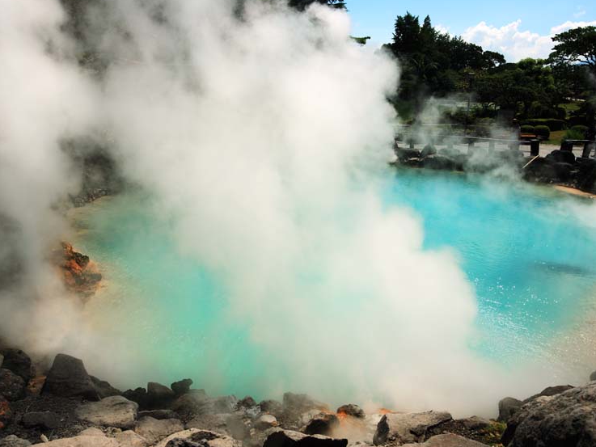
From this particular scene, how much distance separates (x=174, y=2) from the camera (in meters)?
11.1

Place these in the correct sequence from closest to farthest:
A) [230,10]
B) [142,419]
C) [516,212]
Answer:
[142,419] < [230,10] < [516,212]

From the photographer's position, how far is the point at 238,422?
5707 mm

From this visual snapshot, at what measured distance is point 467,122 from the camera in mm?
36118

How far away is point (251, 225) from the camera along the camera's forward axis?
34.1 feet

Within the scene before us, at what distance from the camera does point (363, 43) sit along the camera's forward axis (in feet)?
43.7

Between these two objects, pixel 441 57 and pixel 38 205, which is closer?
pixel 38 205

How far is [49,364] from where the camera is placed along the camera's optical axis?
6.73 metres

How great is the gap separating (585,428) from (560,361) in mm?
5729

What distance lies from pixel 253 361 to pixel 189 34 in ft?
25.5

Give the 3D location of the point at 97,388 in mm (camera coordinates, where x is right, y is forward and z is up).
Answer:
(-2408, 5892, -1981)

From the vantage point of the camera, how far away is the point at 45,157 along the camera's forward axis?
26.7 feet

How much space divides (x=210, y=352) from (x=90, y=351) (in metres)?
1.81

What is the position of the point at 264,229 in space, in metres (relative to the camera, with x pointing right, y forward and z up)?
(-0.72, 10.35, -0.13)

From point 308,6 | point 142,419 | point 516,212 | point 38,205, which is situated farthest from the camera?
point 516,212

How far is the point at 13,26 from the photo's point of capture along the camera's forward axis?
7130 mm

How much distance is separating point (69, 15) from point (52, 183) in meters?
4.27

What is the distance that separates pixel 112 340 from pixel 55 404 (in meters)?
2.63

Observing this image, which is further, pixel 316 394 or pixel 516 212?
pixel 516 212

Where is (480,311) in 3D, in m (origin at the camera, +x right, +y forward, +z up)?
(3.51, 9.20, -1.69)

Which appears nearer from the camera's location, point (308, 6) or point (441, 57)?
point (308, 6)

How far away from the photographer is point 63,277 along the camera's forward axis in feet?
29.4

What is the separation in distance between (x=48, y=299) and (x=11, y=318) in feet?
2.99
